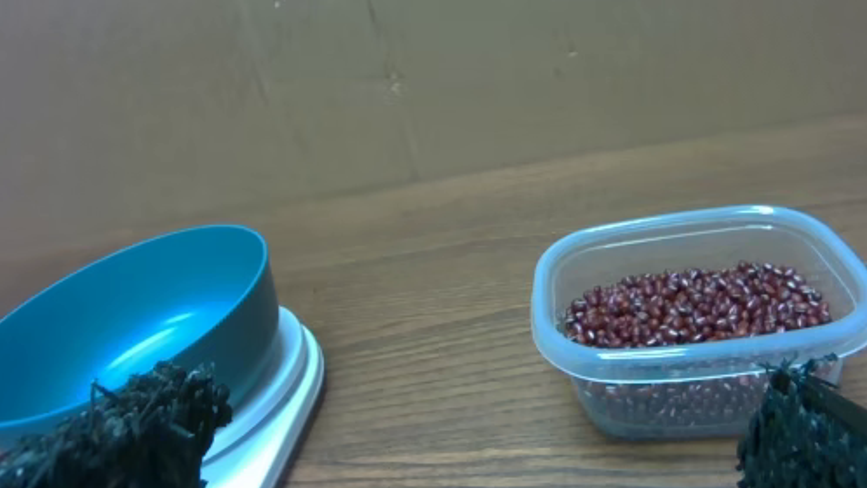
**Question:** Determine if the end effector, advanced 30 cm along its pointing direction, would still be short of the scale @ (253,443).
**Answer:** No.

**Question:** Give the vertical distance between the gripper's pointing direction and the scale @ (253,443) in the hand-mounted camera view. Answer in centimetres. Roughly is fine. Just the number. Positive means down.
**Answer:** 18

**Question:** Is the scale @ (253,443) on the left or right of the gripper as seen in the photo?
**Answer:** left

